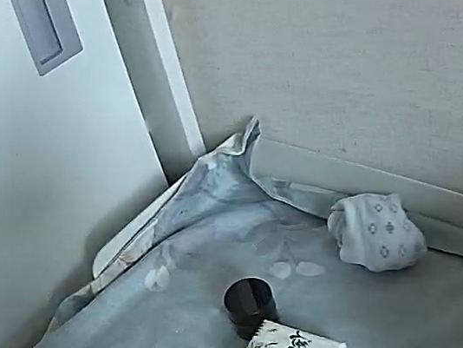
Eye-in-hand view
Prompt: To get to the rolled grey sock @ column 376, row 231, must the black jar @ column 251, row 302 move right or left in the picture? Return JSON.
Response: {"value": "right"}

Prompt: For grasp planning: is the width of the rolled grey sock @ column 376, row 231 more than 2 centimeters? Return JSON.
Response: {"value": true}

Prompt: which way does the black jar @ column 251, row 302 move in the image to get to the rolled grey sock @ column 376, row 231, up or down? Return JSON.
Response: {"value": "up"}

